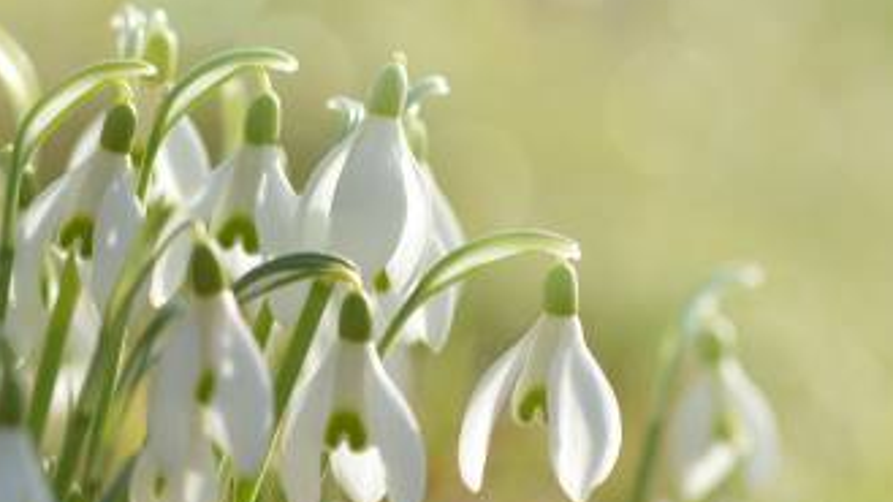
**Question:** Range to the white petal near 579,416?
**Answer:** about 37.5 cm

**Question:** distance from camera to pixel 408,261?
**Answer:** about 38.3 cm

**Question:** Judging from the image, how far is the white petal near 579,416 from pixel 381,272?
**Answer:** about 3.0 cm

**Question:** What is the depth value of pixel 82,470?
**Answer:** about 36.6 cm

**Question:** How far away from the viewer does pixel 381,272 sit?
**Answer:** about 38.6 cm

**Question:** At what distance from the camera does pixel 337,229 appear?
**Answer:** about 37.4 cm

